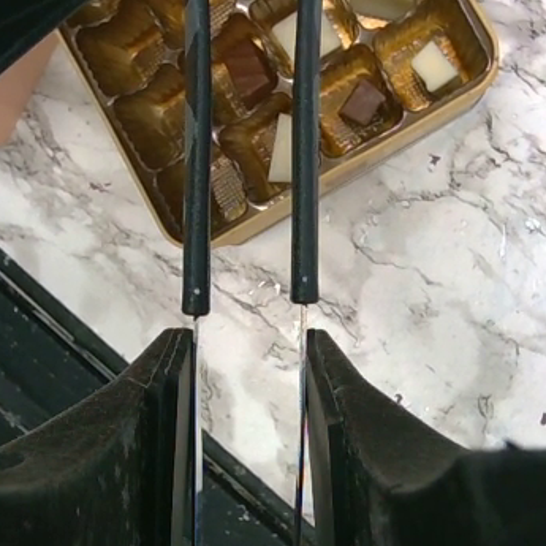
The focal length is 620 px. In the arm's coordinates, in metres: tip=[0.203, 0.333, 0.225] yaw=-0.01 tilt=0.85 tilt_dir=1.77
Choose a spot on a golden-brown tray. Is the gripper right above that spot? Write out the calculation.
Golden-brown tray: pixel (124, 38)
Where the gripper would land: (351, 282)
Gap right in the image: about -0.120 m
Gap up in the image: about 0.137 m
Image right, in the arm's axes = (cos(yaw), sin(yaw)) = (cos(-0.01), sin(-0.01)) = (1.000, -0.010)
Image up, in the arm's axes = (-sin(yaw), cos(yaw)) = (0.010, 1.000)
Move = gap right * image right + gap up * image up = -0.120 * (1.000, -0.010) + 0.137 * (0.010, 1.000) = (-0.119, 0.138) m
Goal = tip + move = (0.203, 0.333) + (-0.119, 0.138) = (0.084, 0.471) m
Length of the move = sqrt((-0.119)^2 + 0.138^2) = 0.182 m
Lined up (within 0.02 m)? 0.182 >= 0.02, so no
